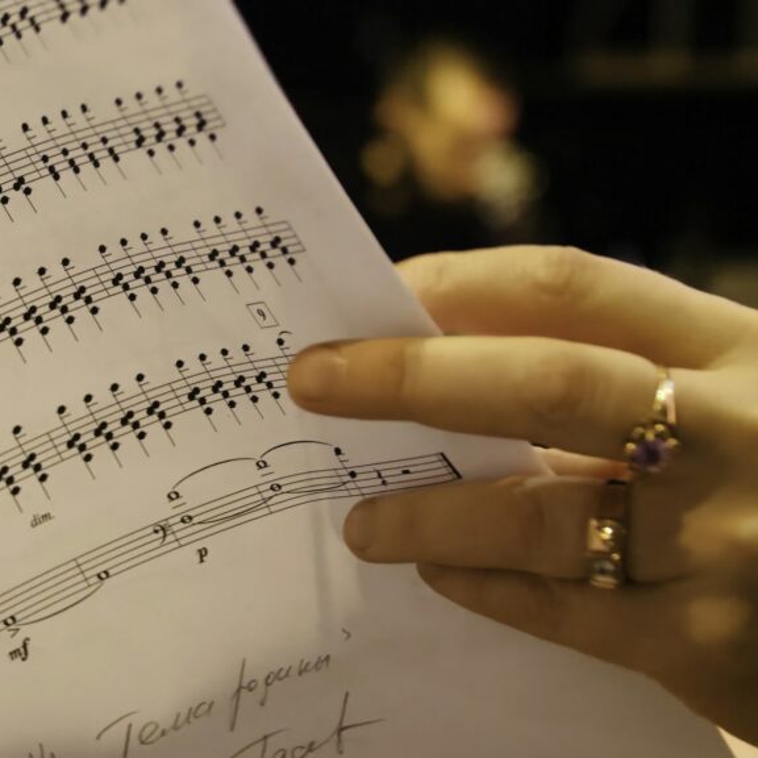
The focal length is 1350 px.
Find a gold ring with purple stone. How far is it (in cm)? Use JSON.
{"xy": [656, 432], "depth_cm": 27.3}
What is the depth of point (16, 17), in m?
0.278
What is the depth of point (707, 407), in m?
0.277
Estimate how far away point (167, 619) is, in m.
0.290
